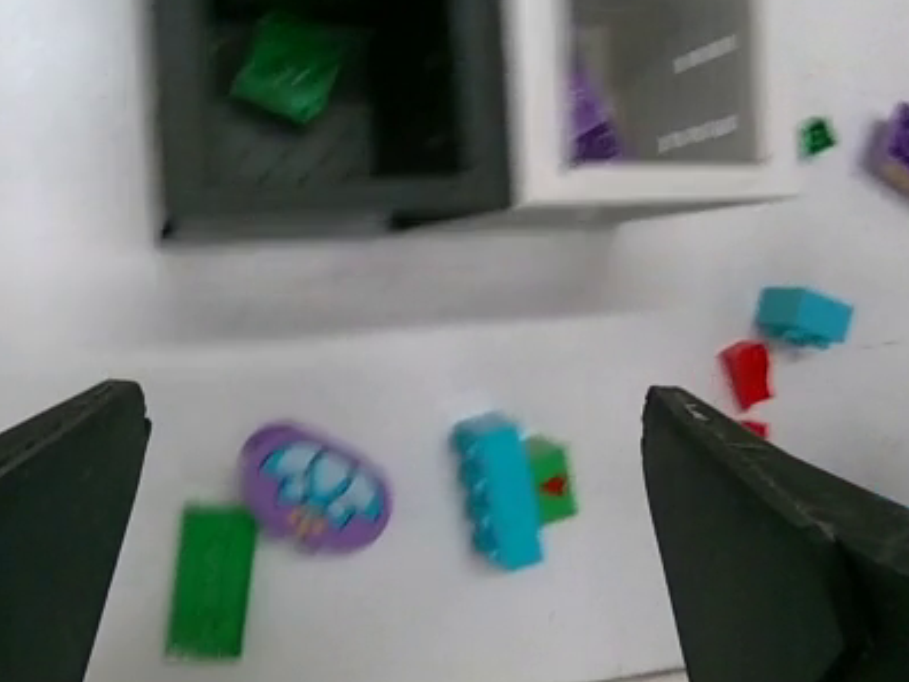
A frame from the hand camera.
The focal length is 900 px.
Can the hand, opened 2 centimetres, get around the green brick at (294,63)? No.
